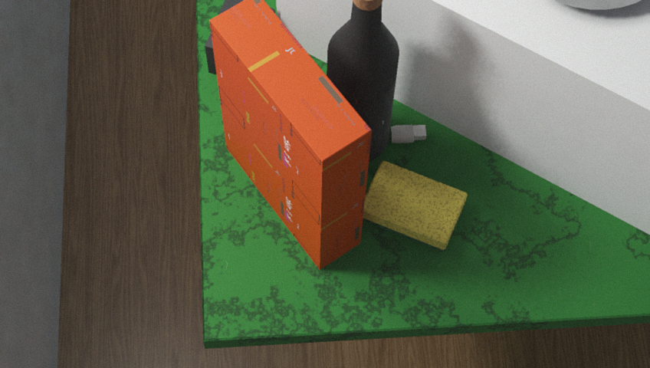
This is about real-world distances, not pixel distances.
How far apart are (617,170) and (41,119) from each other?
3.580ft

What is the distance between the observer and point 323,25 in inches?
54.38

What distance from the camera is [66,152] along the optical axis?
7.308ft

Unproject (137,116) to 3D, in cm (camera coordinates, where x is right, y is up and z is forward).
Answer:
(-36.0, 12.9, 226.3)

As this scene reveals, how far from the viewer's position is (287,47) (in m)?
1.141

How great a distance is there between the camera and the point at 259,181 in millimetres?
1345

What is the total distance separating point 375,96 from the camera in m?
1.255

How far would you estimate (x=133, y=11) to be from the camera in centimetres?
237.0

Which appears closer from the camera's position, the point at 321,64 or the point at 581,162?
the point at 581,162

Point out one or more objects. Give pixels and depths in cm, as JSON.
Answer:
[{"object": "sponge", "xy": [413, 205], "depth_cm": 133.7}]

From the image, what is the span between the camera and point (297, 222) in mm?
1300

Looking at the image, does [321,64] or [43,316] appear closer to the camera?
[321,64]

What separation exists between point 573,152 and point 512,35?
6.95 inches

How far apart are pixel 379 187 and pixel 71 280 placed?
0.942 metres

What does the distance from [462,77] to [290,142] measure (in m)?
0.258

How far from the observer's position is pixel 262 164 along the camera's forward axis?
1.289m

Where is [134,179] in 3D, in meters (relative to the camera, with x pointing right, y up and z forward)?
(-0.357, 0.009, 2.205)
